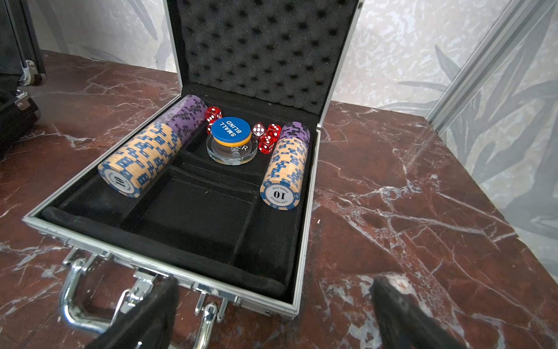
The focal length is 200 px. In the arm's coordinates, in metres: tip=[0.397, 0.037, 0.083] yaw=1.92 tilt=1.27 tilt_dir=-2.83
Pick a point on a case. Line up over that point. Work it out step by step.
Case: pixel (260, 53)
Going straight down, the gripper lands at: (261, 324)
Gap right in the image ~ -0.022 m
Gap up in the image ~ 0.234 m
Image right, in the arm's axes = (cos(yaw), sin(yaw)) = (cos(1.92), sin(1.92)) = (-0.342, 0.940)
Image up, in the arm's axes = (-sin(yaw), cos(yaw)) = (-0.940, -0.342)
Move = gap right * image right + gap up * image up = -0.022 * (-0.342, 0.940) + 0.234 * (-0.940, -0.342) = (-0.212, -0.101) m
New position = tip + move = (0.397, 0.037) + (-0.212, -0.101) = (0.185, -0.064) m
Distance to move = sqrt((-0.212)**2 + (-0.101)**2) = 0.235 m
Lined up before moving (within 0.02 m)? 0.235 >= 0.02, so no
